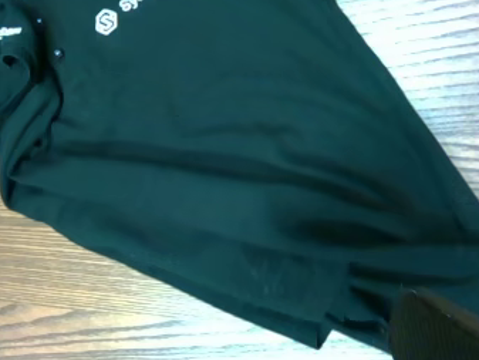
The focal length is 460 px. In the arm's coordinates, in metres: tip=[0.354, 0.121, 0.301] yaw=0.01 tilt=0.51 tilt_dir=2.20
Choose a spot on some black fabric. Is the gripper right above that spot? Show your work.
Black fabric: pixel (215, 143)
Going straight down, the gripper lands at: (288, 177)
Gap right in the picture ≈ -0.063 m
Gap up in the picture ≈ 0.028 m
Picture right, in the arm's axes = (cos(yaw), sin(yaw)) = (cos(0.01), sin(0.01)) = (1.000, 0.010)
Picture up, in the arm's axes = (-sin(yaw), cos(yaw)) = (-0.010, 1.000)
Move = gap right · picture right + gap up · picture up = -0.063 · (1.000, 0.010) + 0.028 · (-0.010, 1.000) = (-0.063, 0.027) m
Goal = tip + move = (0.354, 0.121) + (-0.063, 0.027) = (0.291, 0.148) m
Distance to move = √((-0.063)² + 0.027²) = 0.069 m
Lined up (within 0.02 m)? 0.069 ≥ 0.02, so no
